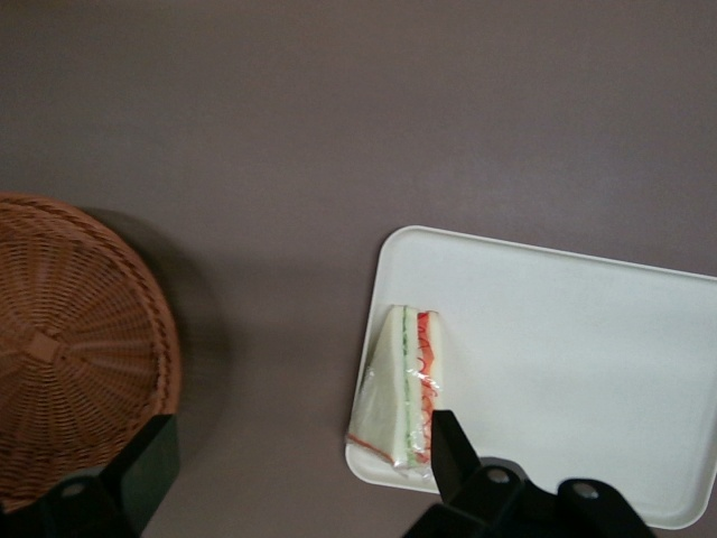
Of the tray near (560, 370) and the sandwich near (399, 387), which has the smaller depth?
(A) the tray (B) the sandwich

B

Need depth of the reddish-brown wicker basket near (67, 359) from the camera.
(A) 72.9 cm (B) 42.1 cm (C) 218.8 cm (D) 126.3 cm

B

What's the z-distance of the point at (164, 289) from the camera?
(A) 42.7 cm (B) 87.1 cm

A

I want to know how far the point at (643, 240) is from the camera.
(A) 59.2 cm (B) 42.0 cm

B

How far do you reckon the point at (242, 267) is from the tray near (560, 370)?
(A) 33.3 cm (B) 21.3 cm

A

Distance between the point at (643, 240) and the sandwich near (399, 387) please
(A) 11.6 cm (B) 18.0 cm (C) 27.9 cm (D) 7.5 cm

C

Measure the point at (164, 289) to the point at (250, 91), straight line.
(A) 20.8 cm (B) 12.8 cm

A

